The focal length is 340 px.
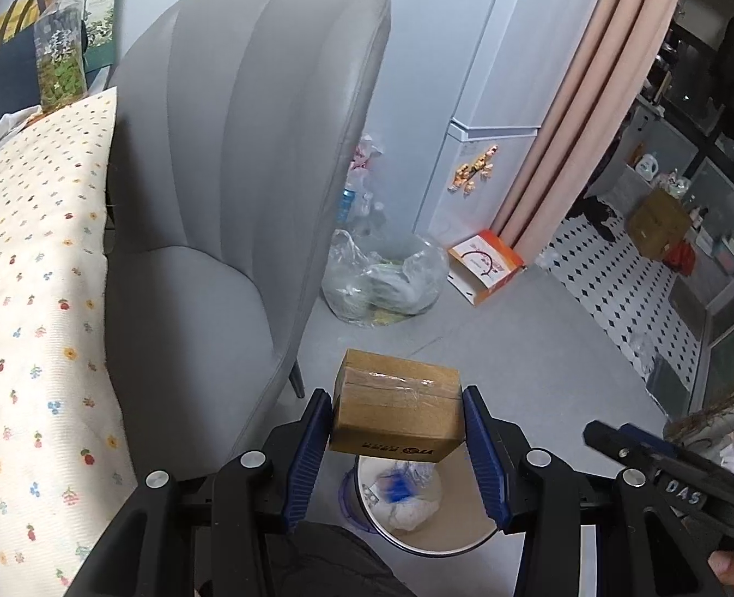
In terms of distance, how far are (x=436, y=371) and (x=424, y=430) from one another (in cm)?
2.4

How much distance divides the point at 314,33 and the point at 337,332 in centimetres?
81.9

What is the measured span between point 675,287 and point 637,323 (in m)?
0.90

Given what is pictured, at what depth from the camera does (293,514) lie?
65mm

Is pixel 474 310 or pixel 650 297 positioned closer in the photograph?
pixel 474 310

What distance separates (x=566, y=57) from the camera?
2.247 feet

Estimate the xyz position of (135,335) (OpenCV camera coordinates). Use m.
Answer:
(-0.356, 0.052, 0.421)

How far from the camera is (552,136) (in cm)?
90.9

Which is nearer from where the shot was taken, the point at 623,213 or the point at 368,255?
the point at 368,255

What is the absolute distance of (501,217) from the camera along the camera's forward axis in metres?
1.23

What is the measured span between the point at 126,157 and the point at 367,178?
0.74m

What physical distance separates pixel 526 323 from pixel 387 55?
1.03 meters

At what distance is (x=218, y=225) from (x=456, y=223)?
2.591ft

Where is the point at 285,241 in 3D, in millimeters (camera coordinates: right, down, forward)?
(-93, -65, 370)

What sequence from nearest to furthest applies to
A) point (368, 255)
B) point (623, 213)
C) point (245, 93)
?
point (245, 93)
point (368, 255)
point (623, 213)

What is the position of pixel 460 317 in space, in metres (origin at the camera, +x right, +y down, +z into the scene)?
(0.318, 0.063, 1.109)

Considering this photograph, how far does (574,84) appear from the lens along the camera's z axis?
2.470 feet

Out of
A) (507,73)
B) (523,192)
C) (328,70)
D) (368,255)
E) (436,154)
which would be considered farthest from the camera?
(523,192)

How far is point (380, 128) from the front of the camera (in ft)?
3.11

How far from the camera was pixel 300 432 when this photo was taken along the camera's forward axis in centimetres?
8.9

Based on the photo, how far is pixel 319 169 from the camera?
0.29 m

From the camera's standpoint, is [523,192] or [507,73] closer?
[507,73]

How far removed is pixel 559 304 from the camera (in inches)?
48.87
